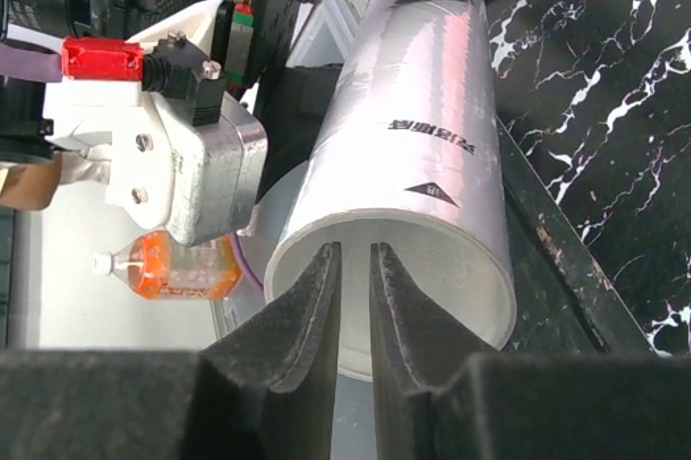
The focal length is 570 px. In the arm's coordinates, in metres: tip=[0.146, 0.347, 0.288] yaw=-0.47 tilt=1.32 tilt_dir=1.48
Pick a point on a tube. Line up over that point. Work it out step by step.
Tube: at (400, 183)
Where the gripper would land: (437, 263)
Offset right in the image: about 0.015 m (measured parallel to the ground, though from here the point appears left of the landing spot)
Offset up in the image: about 0.017 m
Image right, in the arm's axes = (cos(yaw), sin(yaw)) = (cos(-0.47), sin(-0.47)) = (0.892, -0.453)
Image up, in the arm's axes = (-sin(yaw), cos(yaw)) = (0.453, 0.892)
Move = offset right * image right + offset up * image up = 0.015 * (0.892, -0.453) + 0.017 * (0.453, 0.892) = (0.021, 0.008) m
Goal = tip + move = (0.146, 0.347) + (0.021, 0.008) = (0.167, 0.355) m
Distance to move = sqrt(0.021^2 + 0.008^2) = 0.022 m
Already lined up (within 0.02 m)? 0.022 >= 0.02, so no
